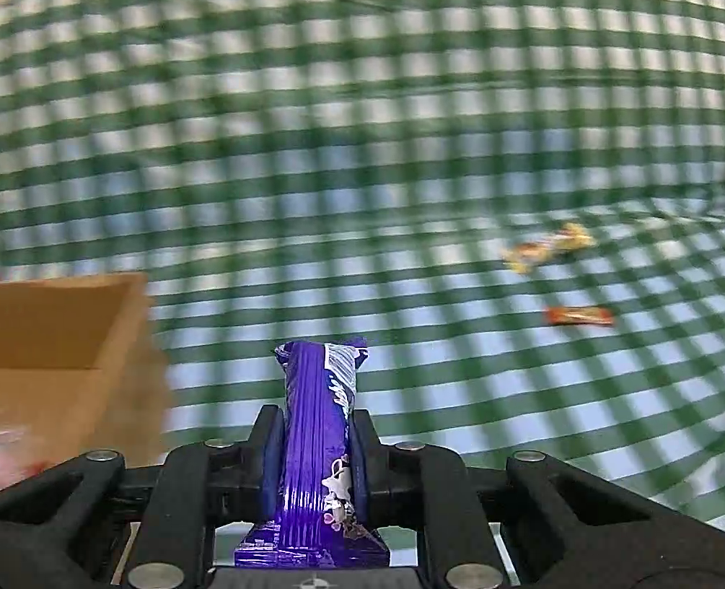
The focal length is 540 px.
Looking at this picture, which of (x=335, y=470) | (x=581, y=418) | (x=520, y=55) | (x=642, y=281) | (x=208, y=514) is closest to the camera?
(x=208, y=514)

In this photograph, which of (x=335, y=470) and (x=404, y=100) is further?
(x=404, y=100)

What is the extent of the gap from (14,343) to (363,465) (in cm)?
50.1

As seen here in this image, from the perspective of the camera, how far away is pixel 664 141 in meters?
0.706

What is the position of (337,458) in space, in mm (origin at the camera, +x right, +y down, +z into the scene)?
(-5, 37, 118)

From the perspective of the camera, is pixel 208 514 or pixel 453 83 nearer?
pixel 208 514

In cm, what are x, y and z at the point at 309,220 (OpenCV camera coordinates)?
(-7.1, -9.9, 72.1)

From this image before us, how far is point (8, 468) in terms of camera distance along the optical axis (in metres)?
0.352

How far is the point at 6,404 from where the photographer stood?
1.414 ft

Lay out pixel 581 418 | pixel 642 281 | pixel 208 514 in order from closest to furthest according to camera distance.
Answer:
pixel 208 514 → pixel 581 418 → pixel 642 281

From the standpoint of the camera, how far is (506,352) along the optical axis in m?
0.523

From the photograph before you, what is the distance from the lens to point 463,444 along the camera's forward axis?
0.427 meters

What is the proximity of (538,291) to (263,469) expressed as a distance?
0.552 meters

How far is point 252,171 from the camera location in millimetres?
691

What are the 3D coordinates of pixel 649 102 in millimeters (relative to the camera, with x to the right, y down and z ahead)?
(434, -282, 690)

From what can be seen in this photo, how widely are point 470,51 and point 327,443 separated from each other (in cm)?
67.0

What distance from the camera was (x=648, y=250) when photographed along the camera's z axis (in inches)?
25.60

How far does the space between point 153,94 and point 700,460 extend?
0.742 meters

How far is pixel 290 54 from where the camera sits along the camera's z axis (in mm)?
652

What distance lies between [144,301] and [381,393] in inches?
8.81

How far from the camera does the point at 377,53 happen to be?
2.169 feet

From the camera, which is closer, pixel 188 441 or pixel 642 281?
pixel 188 441

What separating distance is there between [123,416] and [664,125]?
797mm
